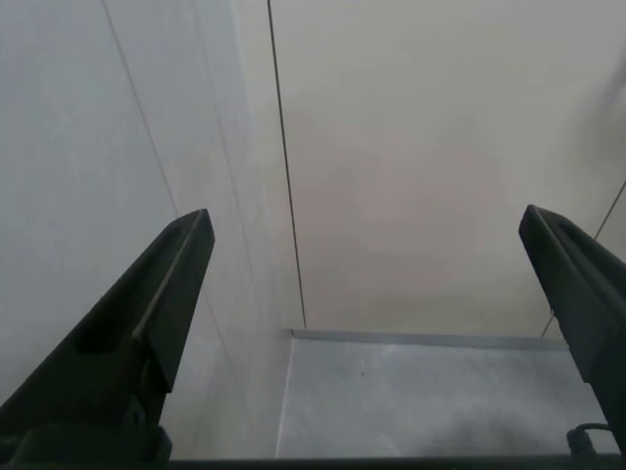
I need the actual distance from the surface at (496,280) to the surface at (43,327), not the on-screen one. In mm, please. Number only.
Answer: 600
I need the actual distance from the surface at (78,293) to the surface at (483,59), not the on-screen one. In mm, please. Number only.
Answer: 408
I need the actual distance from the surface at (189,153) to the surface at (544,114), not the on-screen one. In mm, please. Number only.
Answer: 374
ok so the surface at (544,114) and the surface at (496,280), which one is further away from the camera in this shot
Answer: surface at (496,280)
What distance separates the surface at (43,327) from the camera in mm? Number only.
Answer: 178
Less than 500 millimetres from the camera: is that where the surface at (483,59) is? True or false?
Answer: true
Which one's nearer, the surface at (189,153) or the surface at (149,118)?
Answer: surface at (149,118)
